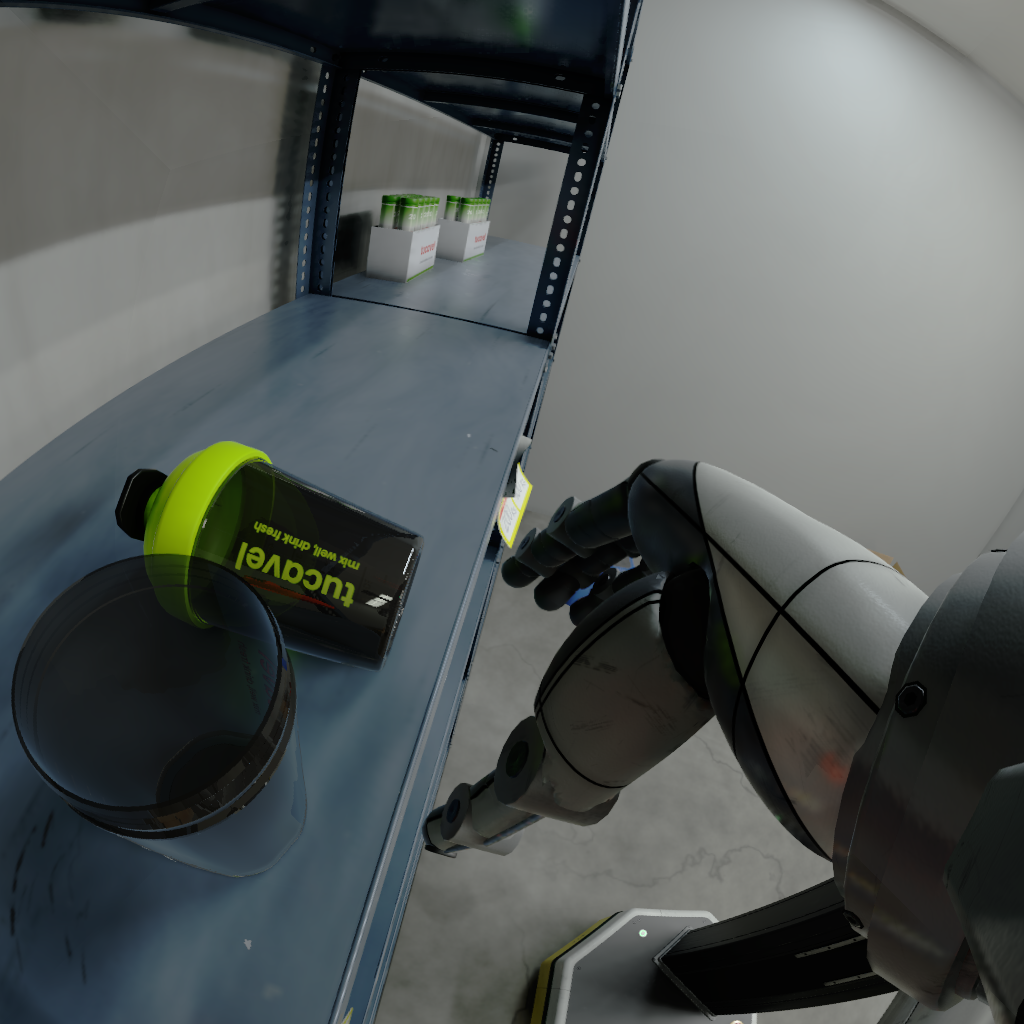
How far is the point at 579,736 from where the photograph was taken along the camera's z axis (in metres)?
0.09

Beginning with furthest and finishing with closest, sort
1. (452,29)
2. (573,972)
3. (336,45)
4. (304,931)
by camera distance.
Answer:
(573,972)
(336,45)
(452,29)
(304,931)

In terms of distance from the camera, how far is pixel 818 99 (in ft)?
4.04

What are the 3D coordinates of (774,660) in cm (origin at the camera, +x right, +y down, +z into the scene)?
(3.5, 2.0, 5.9)

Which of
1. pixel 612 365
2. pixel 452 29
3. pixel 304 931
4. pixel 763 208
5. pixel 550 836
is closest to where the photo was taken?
pixel 304 931

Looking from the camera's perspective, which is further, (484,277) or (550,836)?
(550,836)

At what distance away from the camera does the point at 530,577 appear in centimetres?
21.1

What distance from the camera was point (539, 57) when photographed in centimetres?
44.4

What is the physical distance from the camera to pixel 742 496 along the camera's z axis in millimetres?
92

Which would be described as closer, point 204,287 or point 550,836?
point 204,287

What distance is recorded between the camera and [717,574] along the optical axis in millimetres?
79

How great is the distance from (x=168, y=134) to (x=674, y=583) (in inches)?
25.84

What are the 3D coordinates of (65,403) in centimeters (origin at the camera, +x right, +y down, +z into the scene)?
(-46.4, -11.3, 37.3)

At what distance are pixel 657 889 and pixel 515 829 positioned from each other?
1.58 metres

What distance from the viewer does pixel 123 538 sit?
0.26 m

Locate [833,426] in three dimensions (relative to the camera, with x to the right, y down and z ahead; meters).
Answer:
(1.506, -0.400, 2.018)

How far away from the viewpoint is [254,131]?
49.3 centimetres

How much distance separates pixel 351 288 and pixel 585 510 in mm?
782

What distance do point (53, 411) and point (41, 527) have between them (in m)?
0.21

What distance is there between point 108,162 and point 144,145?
2.13 inches

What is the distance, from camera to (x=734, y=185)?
5.037 feet

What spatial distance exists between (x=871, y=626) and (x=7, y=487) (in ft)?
1.62

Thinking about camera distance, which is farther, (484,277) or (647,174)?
(647,174)
